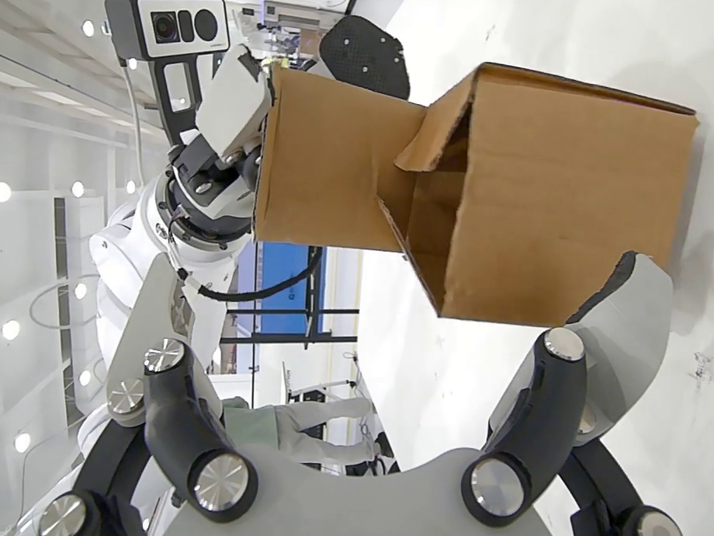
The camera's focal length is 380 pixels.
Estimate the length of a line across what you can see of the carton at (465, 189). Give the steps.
Actual size ≈ 16.1 cm
Opposite edges: (262, 160), (677, 220)
Size in pixels = √((677 − 262)² + (220 − 160)²) = 419 px
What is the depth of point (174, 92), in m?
0.242
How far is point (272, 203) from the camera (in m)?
0.163
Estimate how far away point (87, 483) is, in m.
0.071
